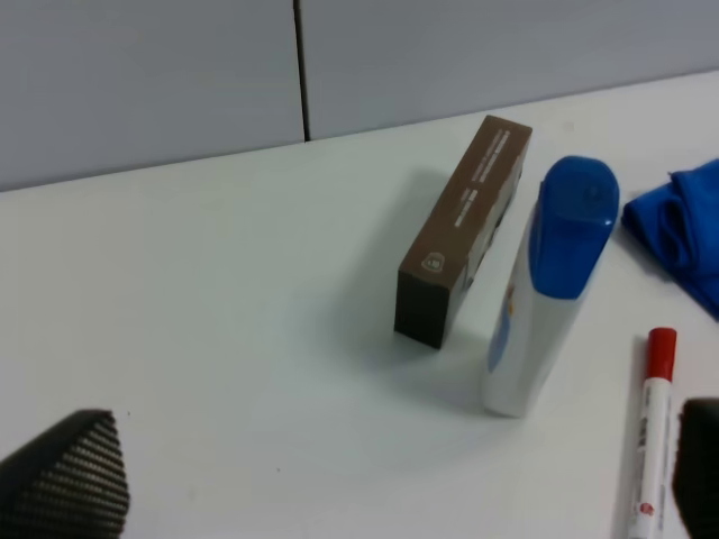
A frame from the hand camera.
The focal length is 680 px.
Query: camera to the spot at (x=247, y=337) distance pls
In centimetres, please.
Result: 43.4
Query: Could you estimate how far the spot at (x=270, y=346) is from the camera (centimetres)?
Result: 43.0
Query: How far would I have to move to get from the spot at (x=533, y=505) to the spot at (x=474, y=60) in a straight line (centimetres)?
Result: 32.7
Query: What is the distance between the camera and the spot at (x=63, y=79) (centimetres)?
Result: 45.2
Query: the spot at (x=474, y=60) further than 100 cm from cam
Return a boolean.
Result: False
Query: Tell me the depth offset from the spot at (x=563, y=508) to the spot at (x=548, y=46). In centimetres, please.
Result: 16.0
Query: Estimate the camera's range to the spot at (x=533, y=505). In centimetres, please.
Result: 37.6
